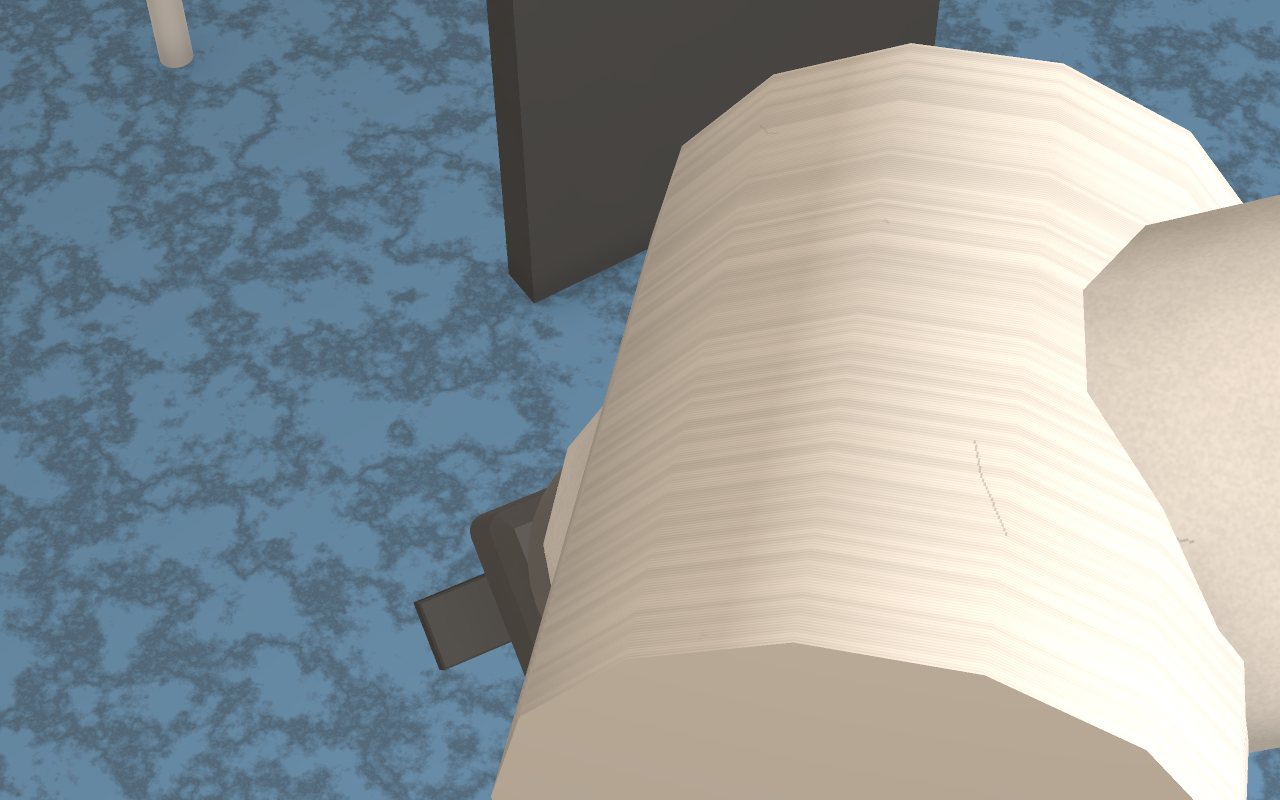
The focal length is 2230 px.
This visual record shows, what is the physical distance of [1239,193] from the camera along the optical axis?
1748mm

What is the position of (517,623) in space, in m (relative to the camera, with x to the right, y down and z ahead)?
(-0.026, 0.048, 0.477)

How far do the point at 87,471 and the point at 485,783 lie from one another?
389 millimetres

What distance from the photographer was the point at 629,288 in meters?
1.689

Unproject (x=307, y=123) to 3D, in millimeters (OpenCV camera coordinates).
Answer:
(-270, -225, 1812)

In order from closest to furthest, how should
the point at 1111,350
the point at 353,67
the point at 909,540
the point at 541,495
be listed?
the point at 909,540, the point at 1111,350, the point at 541,495, the point at 353,67

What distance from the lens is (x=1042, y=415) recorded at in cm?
29.9

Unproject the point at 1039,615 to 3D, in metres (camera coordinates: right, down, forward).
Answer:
(0.050, 0.027, 0.279)

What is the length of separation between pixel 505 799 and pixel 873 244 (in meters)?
0.095

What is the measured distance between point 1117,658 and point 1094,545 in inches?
0.64

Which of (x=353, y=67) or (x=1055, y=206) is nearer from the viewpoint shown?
(x=1055, y=206)

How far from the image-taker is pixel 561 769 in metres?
0.308

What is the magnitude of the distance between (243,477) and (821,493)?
1323 millimetres

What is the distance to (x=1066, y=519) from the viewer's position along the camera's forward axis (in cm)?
29.0

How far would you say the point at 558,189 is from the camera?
160.4 cm

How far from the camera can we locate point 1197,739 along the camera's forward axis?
287 mm

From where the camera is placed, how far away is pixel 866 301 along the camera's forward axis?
0.310 m

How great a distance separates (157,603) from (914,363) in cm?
126.5

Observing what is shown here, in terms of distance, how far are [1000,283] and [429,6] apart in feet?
5.386

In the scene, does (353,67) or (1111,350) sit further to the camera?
(353,67)

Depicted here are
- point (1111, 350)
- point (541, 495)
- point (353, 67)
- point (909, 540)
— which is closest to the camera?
point (909, 540)

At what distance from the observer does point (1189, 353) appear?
304mm

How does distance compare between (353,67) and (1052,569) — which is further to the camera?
(353,67)
